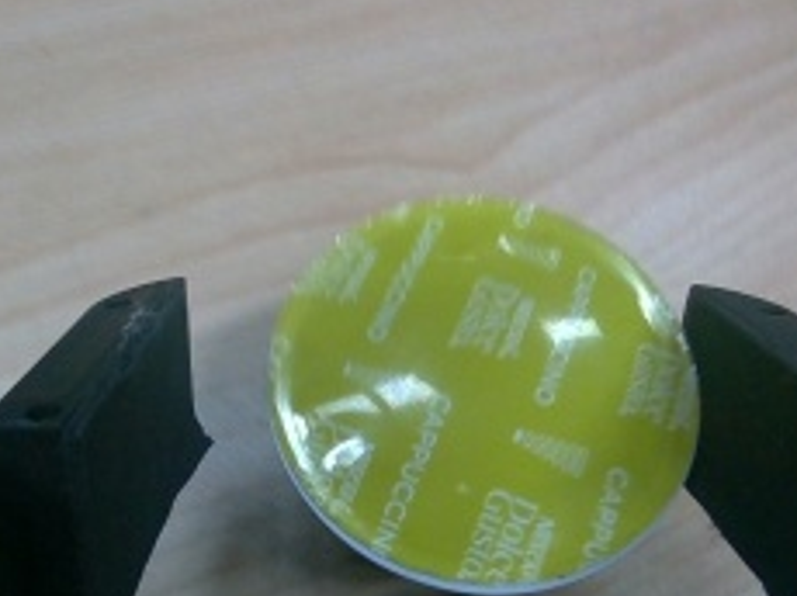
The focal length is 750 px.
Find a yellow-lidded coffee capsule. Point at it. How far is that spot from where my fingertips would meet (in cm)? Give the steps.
Where the fingertips would meet: at (432, 355), depth: about 11.2 cm
Yellow-lidded coffee capsule: at (490, 403), depth: about 8.6 cm
Forward = object depth - fingertip depth = 8.6 - 11.2 = -2.6 cm
Right of the fingertips: about 0.4 cm
Down from the fingertips: about 0.4 cm
Straight-line distance = sqrt(forward^2 + right^2 + down^2) = sqrt((-2.6)^2 + 0.4^2 + 0.4^2) = 2.7 cm
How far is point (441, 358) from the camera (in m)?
0.09
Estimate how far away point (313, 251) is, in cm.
14.4
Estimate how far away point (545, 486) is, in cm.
9.6
